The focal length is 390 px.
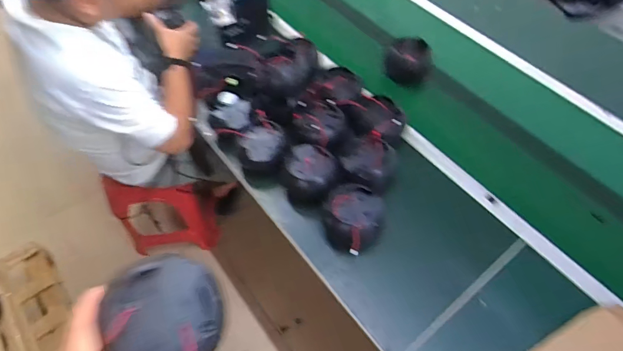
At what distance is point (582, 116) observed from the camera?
100.5cm

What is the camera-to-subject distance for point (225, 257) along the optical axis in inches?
62.17

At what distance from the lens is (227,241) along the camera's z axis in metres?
1.577

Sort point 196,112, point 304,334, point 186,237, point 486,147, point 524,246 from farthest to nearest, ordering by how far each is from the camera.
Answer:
point 186,237 → point 304,334 → point 486,147 → point 196,112 → point 524,246

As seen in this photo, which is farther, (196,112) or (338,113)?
(196,112)

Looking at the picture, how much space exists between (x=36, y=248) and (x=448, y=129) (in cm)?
161.7

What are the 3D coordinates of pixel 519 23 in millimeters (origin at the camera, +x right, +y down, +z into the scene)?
(577, -423, 1076)

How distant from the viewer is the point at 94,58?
84.0 centimetres

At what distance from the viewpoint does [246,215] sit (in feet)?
5.011

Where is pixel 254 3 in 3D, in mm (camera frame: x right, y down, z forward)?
(-170, -510, 1147)

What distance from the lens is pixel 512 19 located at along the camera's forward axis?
109.2cm

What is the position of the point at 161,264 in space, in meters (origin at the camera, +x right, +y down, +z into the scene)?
(-0.162, 0.096, 0.417)

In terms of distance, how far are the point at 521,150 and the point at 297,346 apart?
97.4 cm

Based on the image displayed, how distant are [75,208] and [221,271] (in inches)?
29.90

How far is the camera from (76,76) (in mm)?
779

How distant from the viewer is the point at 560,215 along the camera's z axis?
3.519 ft

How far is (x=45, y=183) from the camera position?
174.1 cm

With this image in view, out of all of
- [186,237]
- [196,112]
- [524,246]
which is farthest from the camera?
[186,237]

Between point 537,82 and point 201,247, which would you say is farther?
point 201,247

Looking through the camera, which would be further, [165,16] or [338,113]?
[165,16]

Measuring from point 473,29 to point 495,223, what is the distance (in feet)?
2.599

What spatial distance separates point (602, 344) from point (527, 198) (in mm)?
553

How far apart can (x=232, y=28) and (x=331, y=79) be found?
370 millimetres
